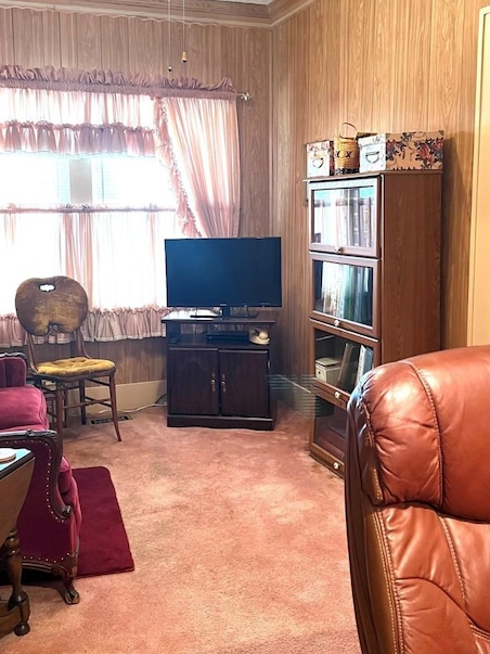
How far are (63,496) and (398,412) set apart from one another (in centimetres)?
173

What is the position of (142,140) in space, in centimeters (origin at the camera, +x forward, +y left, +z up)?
(460, 72, 130)

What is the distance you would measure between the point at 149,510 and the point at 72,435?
125 cm

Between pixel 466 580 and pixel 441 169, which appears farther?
pixel 441 169

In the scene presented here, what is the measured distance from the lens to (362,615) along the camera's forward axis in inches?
54.2

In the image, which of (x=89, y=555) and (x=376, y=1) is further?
(x=376, y=1)

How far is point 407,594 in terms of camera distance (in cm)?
131

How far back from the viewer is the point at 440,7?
3.16 metres

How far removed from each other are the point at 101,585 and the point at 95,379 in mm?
1859

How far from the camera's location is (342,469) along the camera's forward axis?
367 centimetres

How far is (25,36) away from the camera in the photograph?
14.0 ft

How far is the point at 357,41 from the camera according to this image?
3.87 m

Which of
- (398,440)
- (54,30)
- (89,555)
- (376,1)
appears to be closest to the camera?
(398,440)

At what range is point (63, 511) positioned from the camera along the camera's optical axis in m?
2.58

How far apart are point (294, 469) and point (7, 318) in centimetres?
214

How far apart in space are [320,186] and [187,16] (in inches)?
73.3

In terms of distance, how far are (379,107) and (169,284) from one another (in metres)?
1.82

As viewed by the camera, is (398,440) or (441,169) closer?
(398,440)

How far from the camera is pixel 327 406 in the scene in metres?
4.02

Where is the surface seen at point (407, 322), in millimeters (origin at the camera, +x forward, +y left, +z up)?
(3275, -787, 23)

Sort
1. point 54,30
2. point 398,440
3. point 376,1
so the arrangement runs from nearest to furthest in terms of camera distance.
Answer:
1. point 398,440
2. point 376,1
3. point 54,30

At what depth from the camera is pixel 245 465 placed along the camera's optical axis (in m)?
3.87

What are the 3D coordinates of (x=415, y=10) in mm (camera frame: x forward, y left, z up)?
(3338, -867, 1608)
